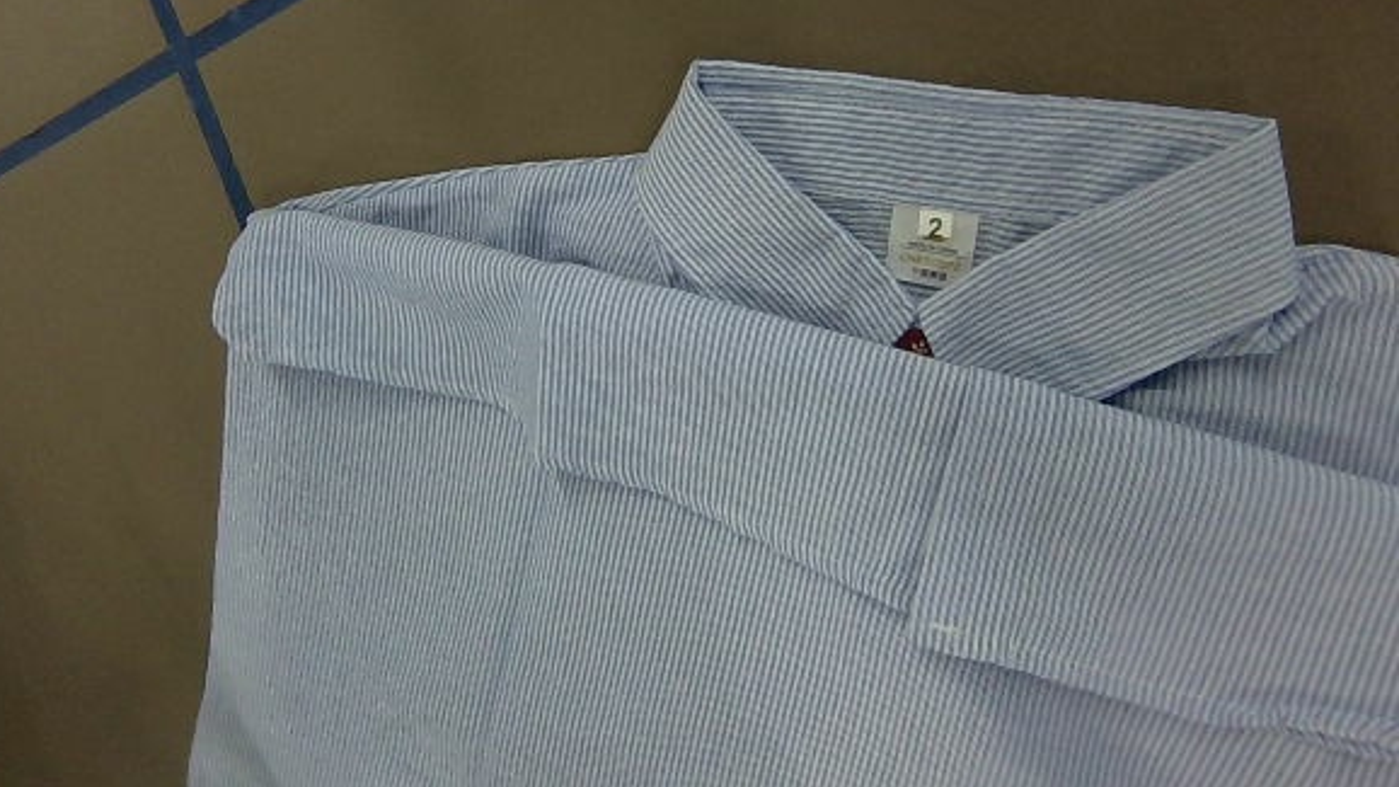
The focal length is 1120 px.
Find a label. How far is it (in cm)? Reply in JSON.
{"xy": [928, 238], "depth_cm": 33.8}
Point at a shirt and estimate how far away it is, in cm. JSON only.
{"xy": [620, 560], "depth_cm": 38.5}
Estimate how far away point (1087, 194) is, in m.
0.317
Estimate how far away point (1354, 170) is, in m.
0.297
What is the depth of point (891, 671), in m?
0.355
